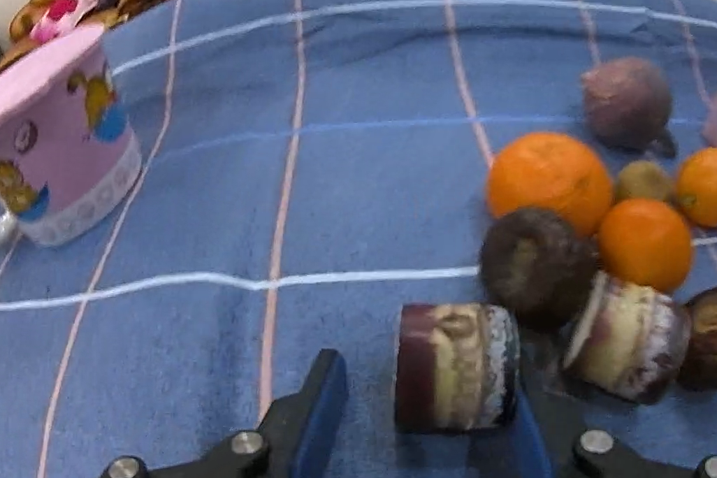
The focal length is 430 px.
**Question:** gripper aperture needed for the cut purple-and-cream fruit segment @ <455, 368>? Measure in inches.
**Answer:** 1 in

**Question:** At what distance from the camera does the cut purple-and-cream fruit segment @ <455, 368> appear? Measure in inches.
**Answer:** 4 in

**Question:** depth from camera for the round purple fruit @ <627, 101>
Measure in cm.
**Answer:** 17 cm

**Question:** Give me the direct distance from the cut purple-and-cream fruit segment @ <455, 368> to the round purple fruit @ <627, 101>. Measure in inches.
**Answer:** 6 in

